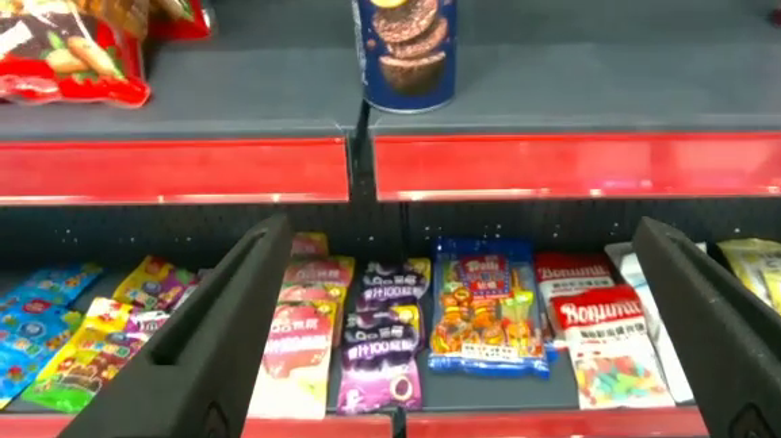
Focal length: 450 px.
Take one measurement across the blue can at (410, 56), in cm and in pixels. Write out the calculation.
Real size ~ 6.1 cm
Edge pixels: (359, 56), (455, 56)
Size in pixels = 455 - 359 = 96 px
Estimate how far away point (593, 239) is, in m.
0.756
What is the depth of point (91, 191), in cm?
29.0
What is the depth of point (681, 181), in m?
0.284
